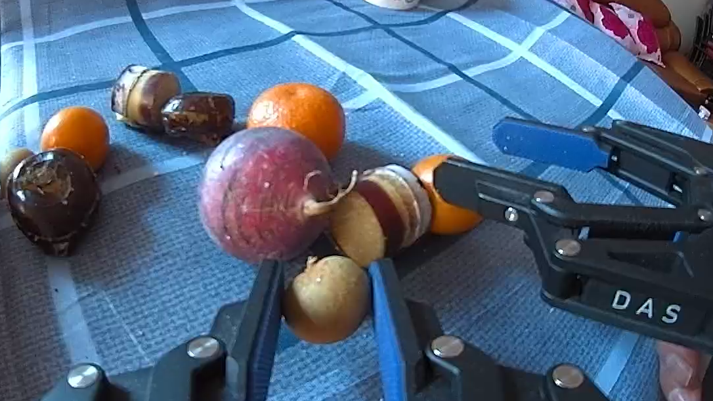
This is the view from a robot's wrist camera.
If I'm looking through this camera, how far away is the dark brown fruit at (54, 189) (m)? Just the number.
0.136
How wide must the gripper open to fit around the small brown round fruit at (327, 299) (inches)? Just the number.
0.9
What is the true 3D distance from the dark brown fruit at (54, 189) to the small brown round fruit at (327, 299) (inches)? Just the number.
4.6
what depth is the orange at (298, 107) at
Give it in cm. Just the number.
18.6
